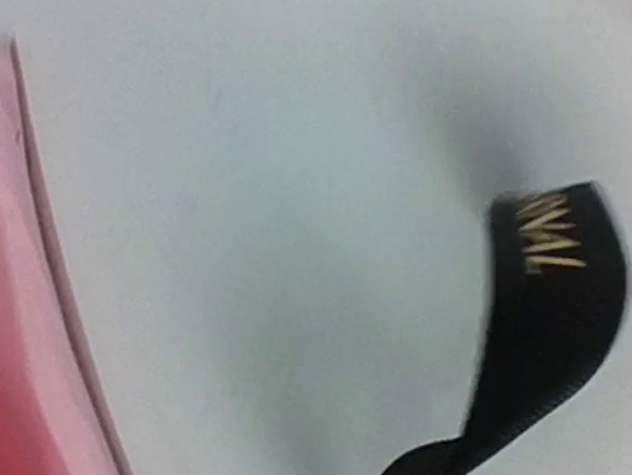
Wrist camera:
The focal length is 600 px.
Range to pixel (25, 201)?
0.314 metres
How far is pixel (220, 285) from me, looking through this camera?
0.241 metres
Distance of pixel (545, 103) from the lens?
0.184 metres
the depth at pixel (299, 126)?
0.229 metres
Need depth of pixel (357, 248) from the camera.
0.213 metres
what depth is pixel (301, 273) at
0.223 metres
